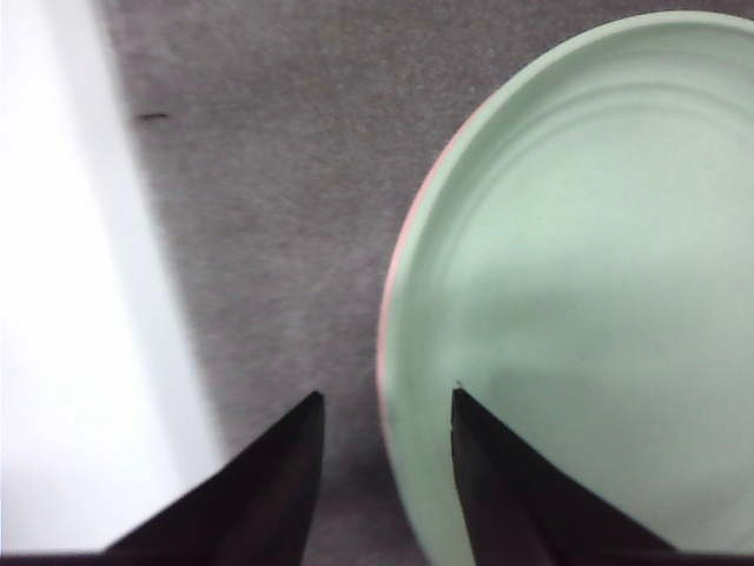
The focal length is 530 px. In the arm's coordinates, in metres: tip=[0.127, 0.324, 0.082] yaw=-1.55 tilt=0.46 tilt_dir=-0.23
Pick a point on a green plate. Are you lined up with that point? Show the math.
Green plate: pixel (589, 295)
Where the gripper would land: (366, 378)
Error right in the picture ≈ 0.072 m
Error up in the picture ≈ 0.030 m
Picture right, in the arm's axes = (cos(yaw), sin(yaw)) = (cos(-1.55), sin(-1.55)) = (0.021, -1.000)
Picture up, in the arm's axes = (-sin(yaw), cos(yaw)) = (1.000, 0.021)
Move = error right × picture right + error up × picture up = 0.072 × (0.021, -1.000) + 0.030 × (1.000, 0.021) = (0.032, -0.071) m
Goal = tip + move = (0.127, 0.324) + (0.032, -0.071) = (0.159, 0.253) m
Distance to move = √(0.032² + (-0.071)²) = 0.078 m
Lined up (within 0.02 m)? 0.078 ≥ 0.02, so no
